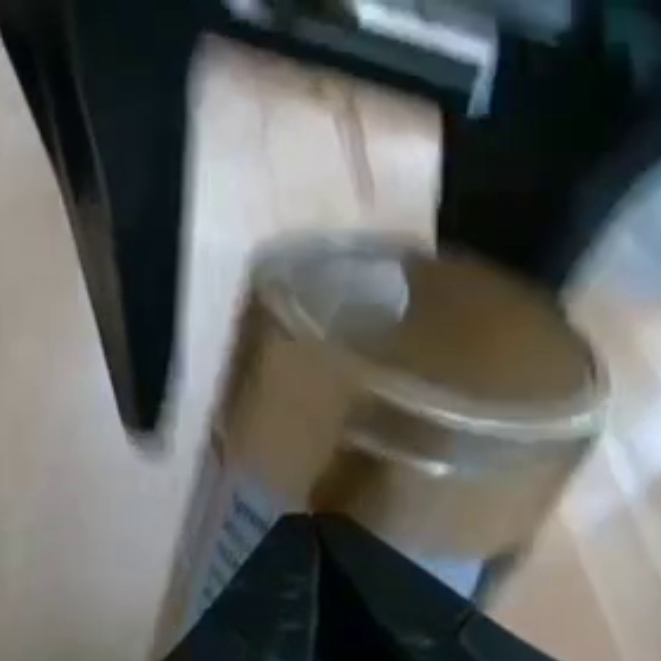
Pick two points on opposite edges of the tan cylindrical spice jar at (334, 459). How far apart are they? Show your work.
Real span ≈ 5.0 cm
Opposite edges: (212, 428), (547, 515)
Span in the image = √((547 − 212)² + (515 − 428)²) = 346 px
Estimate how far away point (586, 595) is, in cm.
24.8
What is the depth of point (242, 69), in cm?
50.0
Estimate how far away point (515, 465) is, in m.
0.10
